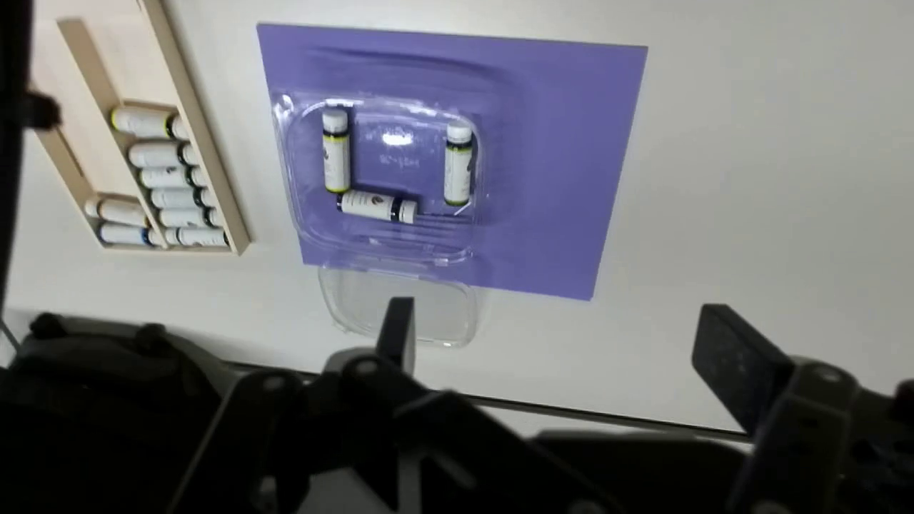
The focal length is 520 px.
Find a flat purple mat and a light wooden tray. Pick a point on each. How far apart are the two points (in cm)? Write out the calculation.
Flat purple mat: pixel (564, 164), depth ≈ 48.2 cm
Light wooden tray: pixel (133, 53), depth ≈ 49.2 cm
Difference across the image ≈ 41.6 cm
Depth difference = 49.2 - 48.2 = 1.0 cm
Total distance = sqrt(difference across the image^2 + depth difference^2) = sqrt(41.6^2 + 1.0^2) = 41.6 cm
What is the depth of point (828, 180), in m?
0.454
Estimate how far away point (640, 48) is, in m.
0.416
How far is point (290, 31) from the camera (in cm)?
45.2
